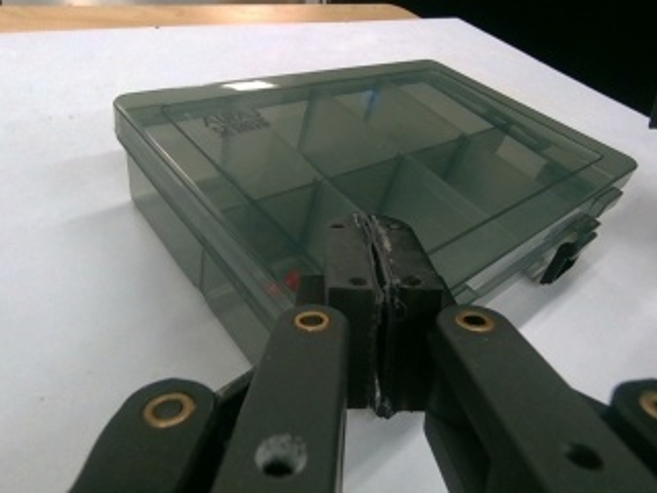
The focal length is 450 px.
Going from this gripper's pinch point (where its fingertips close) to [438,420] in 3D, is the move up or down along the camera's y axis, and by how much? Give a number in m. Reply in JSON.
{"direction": "down", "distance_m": 0.022}

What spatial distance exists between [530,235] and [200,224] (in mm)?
126

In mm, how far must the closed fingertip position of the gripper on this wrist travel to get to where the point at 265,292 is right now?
24

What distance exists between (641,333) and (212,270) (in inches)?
8.05

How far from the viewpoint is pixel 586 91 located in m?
0.474

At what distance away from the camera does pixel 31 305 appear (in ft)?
0.487

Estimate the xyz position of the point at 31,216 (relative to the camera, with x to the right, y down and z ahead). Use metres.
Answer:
(-0.119, -0.012, 0.175)

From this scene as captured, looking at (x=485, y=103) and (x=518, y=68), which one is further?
(x=518, y=68)

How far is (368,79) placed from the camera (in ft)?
0.829

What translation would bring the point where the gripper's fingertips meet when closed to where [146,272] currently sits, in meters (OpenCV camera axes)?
(-0.077, 0.002, 0.056)

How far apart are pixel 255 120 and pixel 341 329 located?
0.160 m

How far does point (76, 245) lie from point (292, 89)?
123 mm

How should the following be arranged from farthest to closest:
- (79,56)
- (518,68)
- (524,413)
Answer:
(518,68) → (79,56) → (524,413)

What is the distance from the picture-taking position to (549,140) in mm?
237

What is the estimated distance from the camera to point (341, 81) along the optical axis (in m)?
0.242

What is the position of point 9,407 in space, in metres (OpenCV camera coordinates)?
(-0.091, 0.046, 0.124)

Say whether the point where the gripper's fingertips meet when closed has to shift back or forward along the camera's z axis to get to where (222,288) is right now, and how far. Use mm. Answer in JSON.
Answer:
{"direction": "forward", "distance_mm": 38}

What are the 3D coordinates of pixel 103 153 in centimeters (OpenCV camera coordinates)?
(-11.0, -4.6, 21.4)

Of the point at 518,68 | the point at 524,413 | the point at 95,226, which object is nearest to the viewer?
the point at 524,413

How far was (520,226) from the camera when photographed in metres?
0.178

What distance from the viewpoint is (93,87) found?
0.252 m

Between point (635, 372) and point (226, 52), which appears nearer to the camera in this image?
point (635, 372)

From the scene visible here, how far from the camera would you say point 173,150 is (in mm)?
163

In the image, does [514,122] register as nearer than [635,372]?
No

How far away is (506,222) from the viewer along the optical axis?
177mm

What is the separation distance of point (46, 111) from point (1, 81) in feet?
0.123

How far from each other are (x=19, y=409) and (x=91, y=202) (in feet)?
0.304
